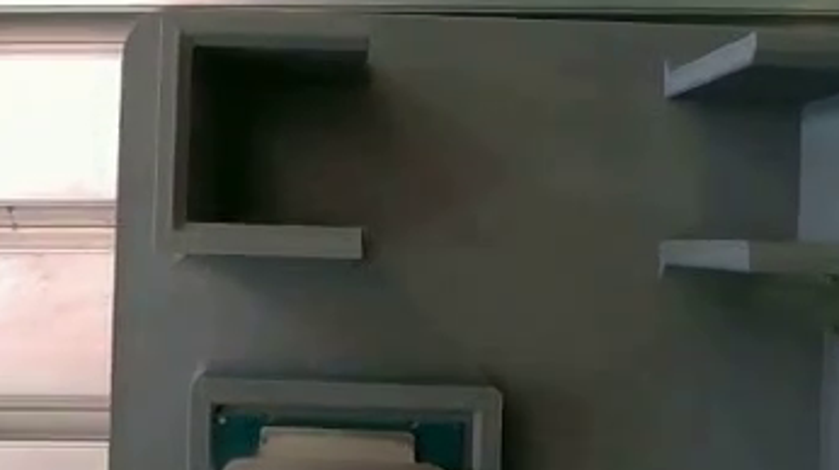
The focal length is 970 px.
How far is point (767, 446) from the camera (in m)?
0.190
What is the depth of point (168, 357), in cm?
18.9
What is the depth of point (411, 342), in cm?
18.9
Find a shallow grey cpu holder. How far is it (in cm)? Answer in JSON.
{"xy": [825, 173], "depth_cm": 18.0}
